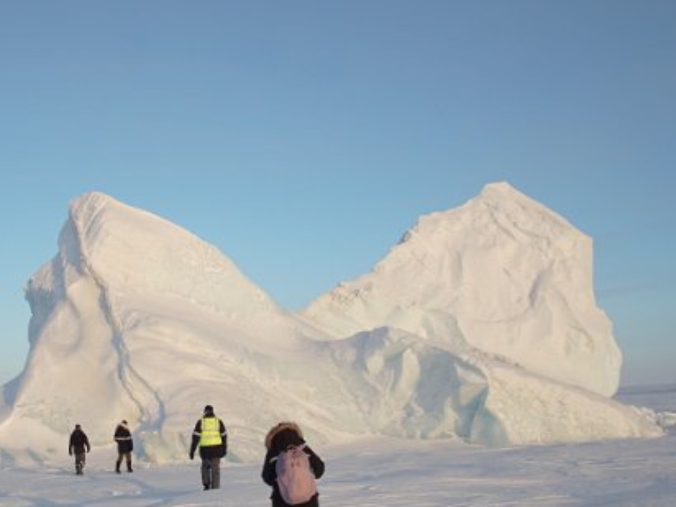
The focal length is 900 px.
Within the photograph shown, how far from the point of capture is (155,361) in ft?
77.7

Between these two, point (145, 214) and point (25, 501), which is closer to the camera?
point (25, 501)

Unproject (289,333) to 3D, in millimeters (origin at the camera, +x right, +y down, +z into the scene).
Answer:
(-1564, 2567, 28612)

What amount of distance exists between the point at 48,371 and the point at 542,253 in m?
17.7

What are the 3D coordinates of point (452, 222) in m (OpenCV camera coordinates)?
(4.13, -1.14, 34.08)

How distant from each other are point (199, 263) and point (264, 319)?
2.75m

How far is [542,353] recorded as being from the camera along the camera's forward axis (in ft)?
104

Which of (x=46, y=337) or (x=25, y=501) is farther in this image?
(x=46, y=337)

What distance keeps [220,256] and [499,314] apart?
33.8ft

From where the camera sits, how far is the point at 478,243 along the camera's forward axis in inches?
1325

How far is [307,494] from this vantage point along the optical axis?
7166mm

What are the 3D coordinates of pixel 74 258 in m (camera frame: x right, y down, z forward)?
(-8.57, 0.18, 28.48)

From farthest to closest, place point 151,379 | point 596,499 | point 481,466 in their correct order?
point 151,379, point 481,466, point 596,499

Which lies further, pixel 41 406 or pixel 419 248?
pixel 419 248

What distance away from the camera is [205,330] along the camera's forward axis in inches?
1022

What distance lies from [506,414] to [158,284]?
1099 cm

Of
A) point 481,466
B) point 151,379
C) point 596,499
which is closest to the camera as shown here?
point 596,499

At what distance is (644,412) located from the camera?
26.1m

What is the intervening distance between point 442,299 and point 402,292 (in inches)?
54.3

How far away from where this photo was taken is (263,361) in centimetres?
2596

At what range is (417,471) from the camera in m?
16.5

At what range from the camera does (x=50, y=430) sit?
80.0ft

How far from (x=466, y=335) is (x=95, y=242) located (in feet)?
43.0
